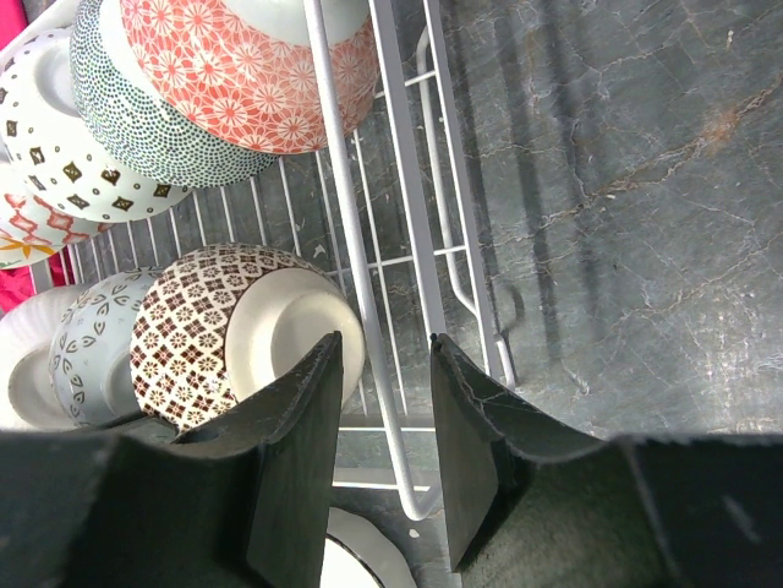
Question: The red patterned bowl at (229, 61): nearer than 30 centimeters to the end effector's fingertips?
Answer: yep

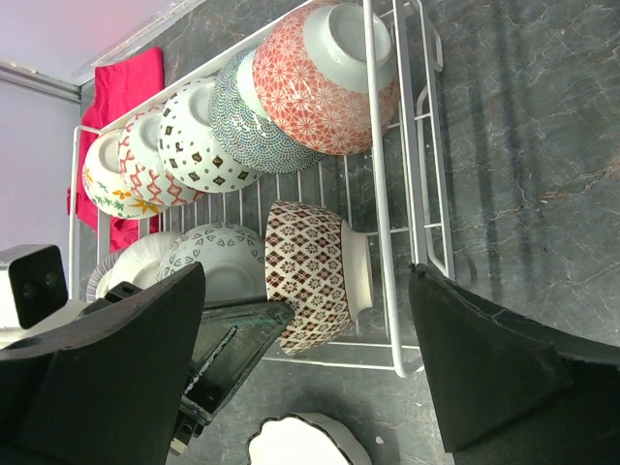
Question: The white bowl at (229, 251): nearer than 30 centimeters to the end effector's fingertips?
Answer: yep

